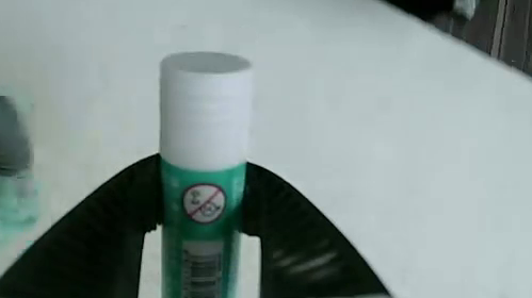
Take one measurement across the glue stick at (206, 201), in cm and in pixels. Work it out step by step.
Real size ≈ 2.0 cm
Edge pixels: (164, 201), (240, 201)
Size in the image = 240 − 164 = 76 px
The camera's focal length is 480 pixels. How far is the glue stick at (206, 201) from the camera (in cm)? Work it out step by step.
Distance from the camera = focal length × real size ÷ size in the image = 480 × 2.0 ÷ 76 = 12.6 cm
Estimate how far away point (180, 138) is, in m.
0.120
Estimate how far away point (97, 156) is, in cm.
34.2
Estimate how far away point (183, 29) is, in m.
0.396
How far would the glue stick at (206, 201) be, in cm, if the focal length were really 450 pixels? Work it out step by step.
Distance from the camera = focal length × real size ÷ size in the image = 450 × 2.0 ÷ 76 = 11.8 cm
